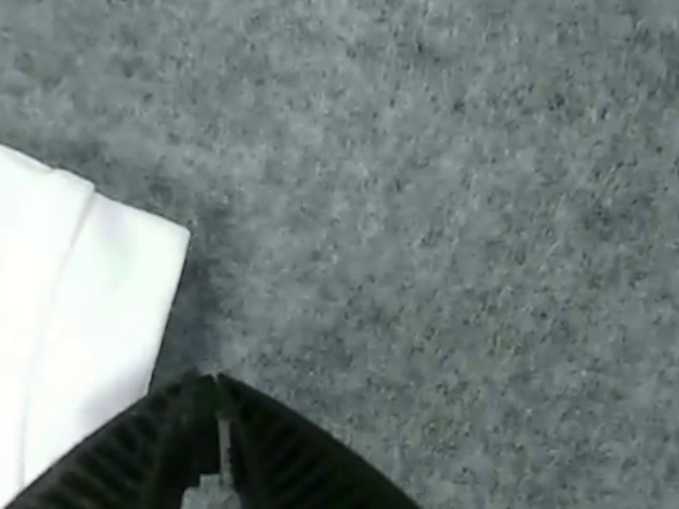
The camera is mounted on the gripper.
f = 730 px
<question>Find the real distance, not the image one, between the surface at (498, 272) and the surface at (510, 94). Measure in millimeters. Tell me briefly.</question>
<answer>Somewhere around 38 mm.</answer>
<question>Check whether the distance from the camera to the surface at (70, 259) exceeds 300 mm.</question>
<answer>No</answer>
<question>Tell me how far into the scene the surface at (598, 134) sits, measured from the camera. Measure in millimeters. Tell me briefly.</question>
<answer>The depth is 172 mm.</answer>
<question>Which one is more distant from the lens: the surface at (521, 133) or the surface at (130, 10)? Tell me briefly.</question>
<answer>The surface at (521, 133), it's more distant.</answer>
